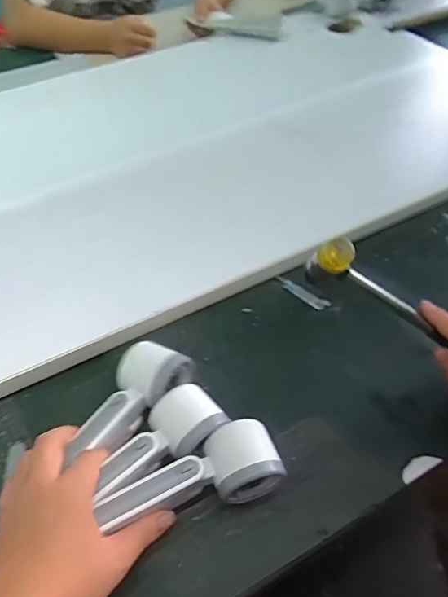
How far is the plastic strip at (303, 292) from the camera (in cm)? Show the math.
Opposite edges: (275, 277), (330, 307)
Actual size ≈ 7.5 cm
Size in the image = sqrt((330 - 275)^2 + (307 - 277)^2) = 63 px
Focal length ≈ 490 px
Depth = focal length * actual size / size in the image = 490 * 7.5 / 63 = 58.3 cm
